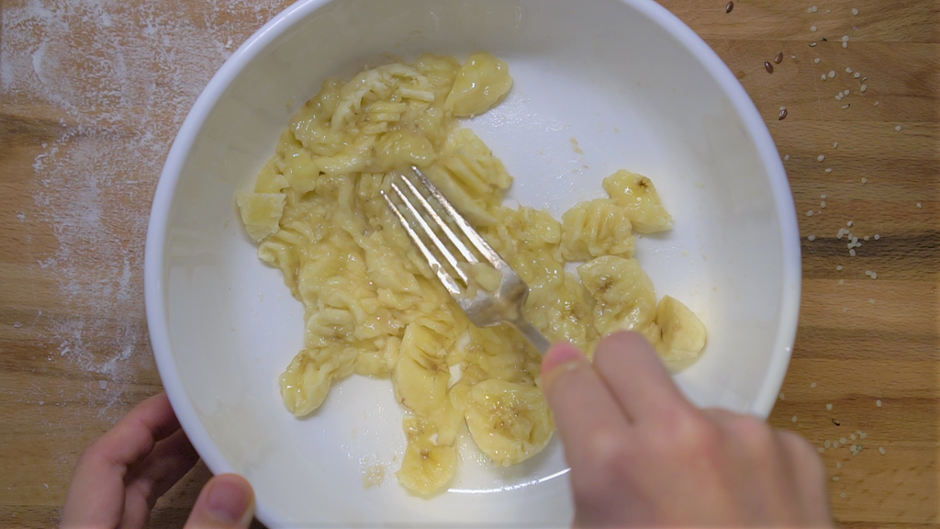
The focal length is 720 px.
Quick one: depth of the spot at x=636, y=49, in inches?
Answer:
About 10.8 inches from the camera.
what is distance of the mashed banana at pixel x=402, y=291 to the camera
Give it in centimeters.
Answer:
Roughly 28.1 centimeters from the viewpoint.
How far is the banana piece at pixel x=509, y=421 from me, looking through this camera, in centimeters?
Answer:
Roughly 27.2 centimeters.
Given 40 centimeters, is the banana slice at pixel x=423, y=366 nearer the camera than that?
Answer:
yes
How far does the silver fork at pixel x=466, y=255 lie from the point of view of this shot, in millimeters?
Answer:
Looks like 266 millimeters.
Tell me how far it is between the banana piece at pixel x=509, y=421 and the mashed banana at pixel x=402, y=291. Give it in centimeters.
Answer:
They're about 6.4 centimeters apart.
